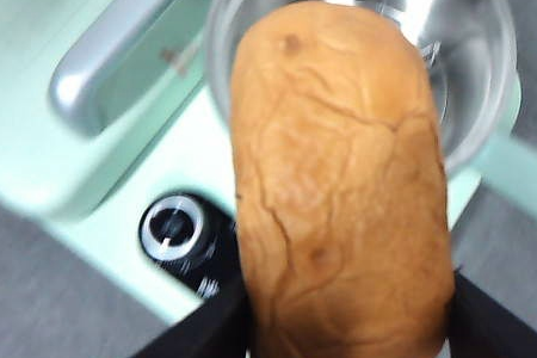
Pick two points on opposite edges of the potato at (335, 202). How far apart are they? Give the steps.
Actual size ~ 4.3 cm
Endpoints: (236, 210), (447, 195)
Apparent size = sqrt((447 - 236)**2 + (210 - 195)**2) = 212 px
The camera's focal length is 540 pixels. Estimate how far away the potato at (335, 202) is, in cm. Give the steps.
Distance from the camera = focal length * actual size / apparent size = 540 * 4.3 / 212 = 11.0 cm
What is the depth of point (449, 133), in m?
0.292
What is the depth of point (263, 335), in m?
0.104
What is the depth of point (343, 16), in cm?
11.3
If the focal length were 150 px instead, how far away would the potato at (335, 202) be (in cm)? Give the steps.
Distance from the camera = focal length * actual size / apparent size = 150 * 4.3 / 212 = 3.0 cm
